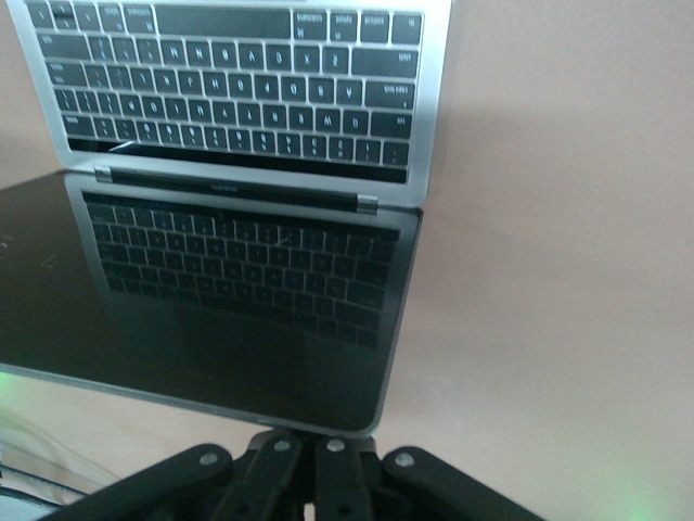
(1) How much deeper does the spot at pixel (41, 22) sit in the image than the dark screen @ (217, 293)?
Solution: 8.7cm
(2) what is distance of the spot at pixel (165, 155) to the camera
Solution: 32.2cm
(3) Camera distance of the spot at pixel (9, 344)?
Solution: 16.3cm
